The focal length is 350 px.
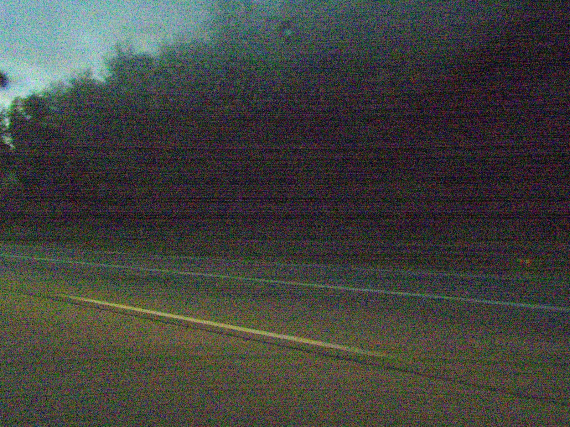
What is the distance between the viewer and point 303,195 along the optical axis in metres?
25.4

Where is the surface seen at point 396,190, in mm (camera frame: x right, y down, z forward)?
(6242, -1250, 20106)

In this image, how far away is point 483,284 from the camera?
29.5ft

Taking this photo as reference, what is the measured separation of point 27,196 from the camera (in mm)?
50504

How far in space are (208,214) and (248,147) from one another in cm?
649

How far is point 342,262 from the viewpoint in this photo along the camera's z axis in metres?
13.0

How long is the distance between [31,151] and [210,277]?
52.3 metres

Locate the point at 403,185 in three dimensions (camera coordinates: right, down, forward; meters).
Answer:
(6.66, -1.52, 20.17)

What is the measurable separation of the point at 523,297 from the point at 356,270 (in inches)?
188

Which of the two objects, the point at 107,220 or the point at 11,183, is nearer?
the point at 107,220

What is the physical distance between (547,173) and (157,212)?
1068 inches

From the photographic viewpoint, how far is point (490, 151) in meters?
24.3

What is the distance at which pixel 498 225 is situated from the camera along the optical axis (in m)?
19.5

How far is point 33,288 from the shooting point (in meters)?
7.85

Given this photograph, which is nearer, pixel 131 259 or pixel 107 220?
pixel 131 259

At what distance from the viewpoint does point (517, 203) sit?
1968 centimetres

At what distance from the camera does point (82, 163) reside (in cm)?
3993

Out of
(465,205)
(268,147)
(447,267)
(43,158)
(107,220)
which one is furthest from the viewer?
(43,158)

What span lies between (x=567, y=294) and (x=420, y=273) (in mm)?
3544

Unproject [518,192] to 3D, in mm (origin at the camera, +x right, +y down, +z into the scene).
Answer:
(11384, -967, 17864)

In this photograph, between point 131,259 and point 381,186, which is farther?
point 381,186

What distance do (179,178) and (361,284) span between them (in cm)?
2453

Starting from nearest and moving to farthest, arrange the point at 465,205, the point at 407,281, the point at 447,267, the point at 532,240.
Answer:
the point at 407,281
the point at 447,267
the point at 532,240
the point at 465,205
